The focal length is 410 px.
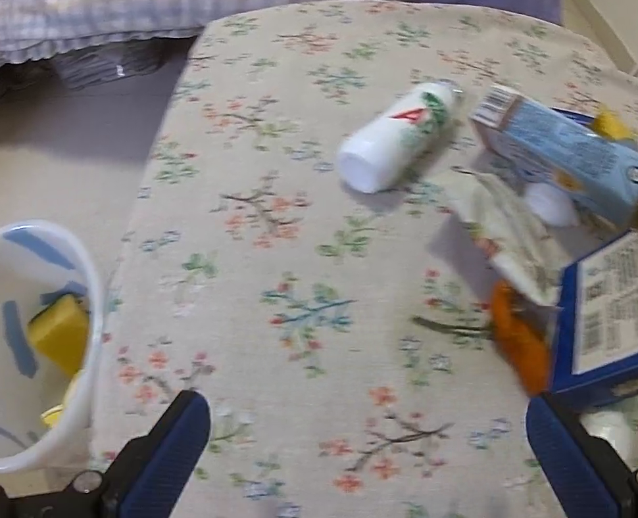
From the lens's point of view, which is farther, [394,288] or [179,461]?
[394,288]

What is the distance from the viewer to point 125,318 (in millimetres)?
211

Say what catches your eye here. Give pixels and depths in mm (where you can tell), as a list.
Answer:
- blue box [608,326]: 149 mm
- white bin [9,346]
- white bottle [397,142]: 228 mm
- light blue carton [568,148]: 193 mm
- orange scrap [515,339]: 183 mm

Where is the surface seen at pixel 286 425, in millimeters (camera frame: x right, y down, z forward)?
(-17, 77, 178)

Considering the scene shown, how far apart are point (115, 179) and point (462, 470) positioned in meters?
0.724

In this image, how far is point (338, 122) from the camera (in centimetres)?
28.0

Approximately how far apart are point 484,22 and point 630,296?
1.106 feet

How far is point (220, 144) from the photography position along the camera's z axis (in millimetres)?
275

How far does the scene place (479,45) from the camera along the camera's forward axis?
34.2 centimetres

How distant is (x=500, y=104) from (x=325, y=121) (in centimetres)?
12.2

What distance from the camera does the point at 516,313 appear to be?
0.610ft

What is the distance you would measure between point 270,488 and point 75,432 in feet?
0.411

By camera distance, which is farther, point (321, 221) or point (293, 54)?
point (293, 54)

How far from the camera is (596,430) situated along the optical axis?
0.465 ft

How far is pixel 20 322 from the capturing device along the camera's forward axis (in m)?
0.315

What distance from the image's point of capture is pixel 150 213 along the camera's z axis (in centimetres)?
24.8

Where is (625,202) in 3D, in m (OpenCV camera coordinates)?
(0.165, -0.034, 0.173)

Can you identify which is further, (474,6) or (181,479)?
(474,6)
